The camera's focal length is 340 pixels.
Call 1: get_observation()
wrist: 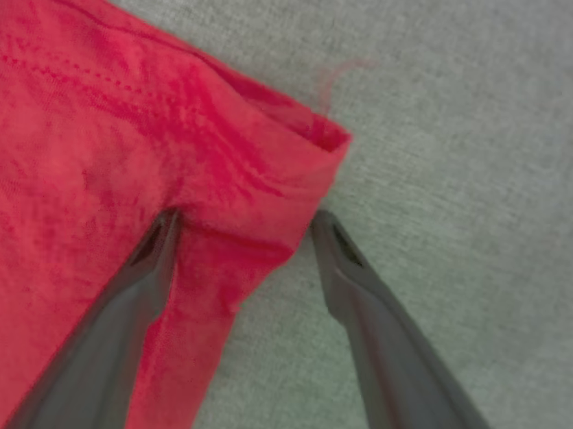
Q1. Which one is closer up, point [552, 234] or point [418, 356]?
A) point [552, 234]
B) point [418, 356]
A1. B

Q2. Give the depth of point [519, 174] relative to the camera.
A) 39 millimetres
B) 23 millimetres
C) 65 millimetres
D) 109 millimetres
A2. D

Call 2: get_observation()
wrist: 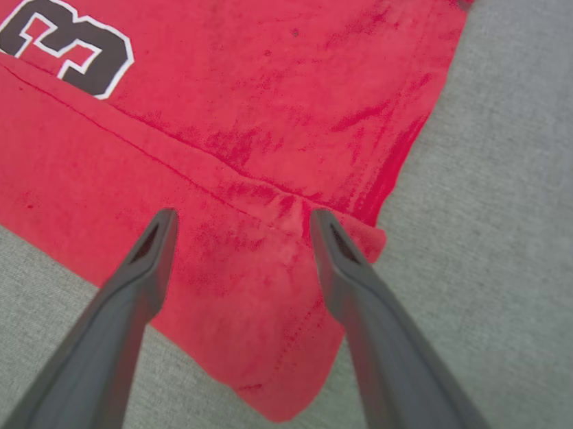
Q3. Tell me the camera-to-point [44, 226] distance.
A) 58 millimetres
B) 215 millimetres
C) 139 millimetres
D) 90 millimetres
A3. C

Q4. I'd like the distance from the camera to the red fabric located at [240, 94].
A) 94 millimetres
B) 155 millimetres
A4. B

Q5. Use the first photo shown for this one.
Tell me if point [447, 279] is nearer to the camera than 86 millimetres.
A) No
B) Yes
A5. A

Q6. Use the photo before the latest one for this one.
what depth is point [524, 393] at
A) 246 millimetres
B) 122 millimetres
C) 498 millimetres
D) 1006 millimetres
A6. B

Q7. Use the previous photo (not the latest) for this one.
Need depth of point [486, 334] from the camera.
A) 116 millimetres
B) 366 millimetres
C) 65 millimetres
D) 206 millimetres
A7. A

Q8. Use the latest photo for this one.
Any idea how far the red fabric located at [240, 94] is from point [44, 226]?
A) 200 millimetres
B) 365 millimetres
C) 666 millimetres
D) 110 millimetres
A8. D

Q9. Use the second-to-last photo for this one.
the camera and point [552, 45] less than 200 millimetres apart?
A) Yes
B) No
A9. A

